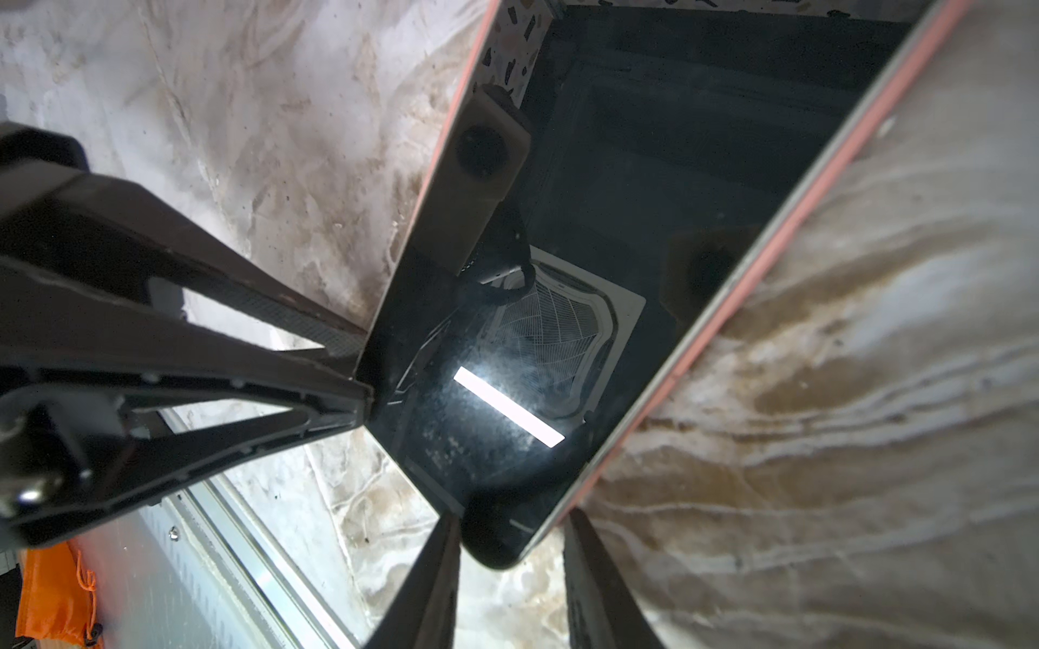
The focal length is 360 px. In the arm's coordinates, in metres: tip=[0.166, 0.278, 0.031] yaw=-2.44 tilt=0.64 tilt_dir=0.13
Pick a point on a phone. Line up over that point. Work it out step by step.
Phone: at (651, 136)
Spot straight below the gripper: (509, 529)
Error right in the image ≈ 0.030 m
Error up in the image ≈ 0.088 m
Image right, in the arm's axes = (cos(yaw), sin(yaw)) = (cos(-2.44), sin(-2.44)) = (-0.764, -0.645)
Image up, in the arm's axes = (-sin(yaw), cos(yaw)) = (0.645, -0.764)
Move = error right * image right + error up * image up = 0.030 * (-0.764, -0.645) + 0.088 * (0.645, -0.764) = (0.034, -0.087) m
New position = tip + move = (0.166, 0.278) + (0.034, -0.087) = (0.200, 0.191) m
Distance to move = sqrt(0.034^2 + (-0.087)^2) = 0.093 m
Lined up before the move (within 0.02 m)? 0.093 >= 0.02, so no
